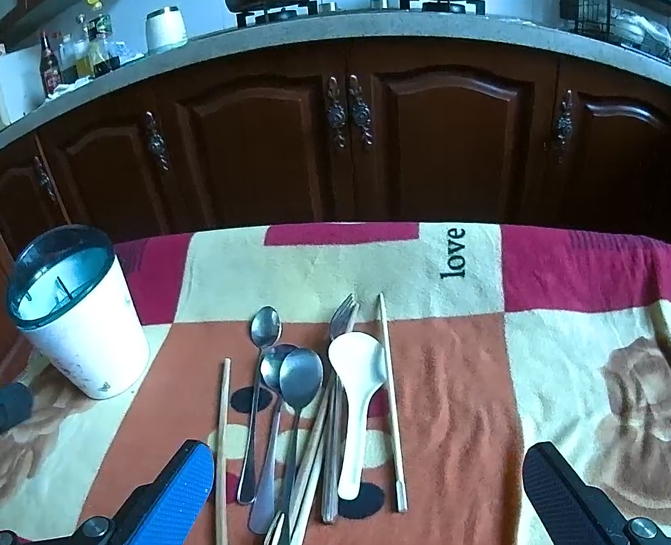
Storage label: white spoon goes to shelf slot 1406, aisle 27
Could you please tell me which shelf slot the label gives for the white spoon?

The label gives shelf slot 1406.

Check which of the spot at pixel [336, 539] and the fork at [340, 321] is farther from the camera.

the fork at [340, 321]

closest to cam between the spot at pixel [313, 99] and the white rice spoon at [357, 387]?

the white rice spoon at [357, 387]

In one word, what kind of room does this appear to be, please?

Kitchen

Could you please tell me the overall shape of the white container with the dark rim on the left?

Roughly cylindrical

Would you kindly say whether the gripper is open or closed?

It is open

distance the fork at [340, 321] and the spot at pixel [313, 99]
I need it in meters.

roughly 0.513 m

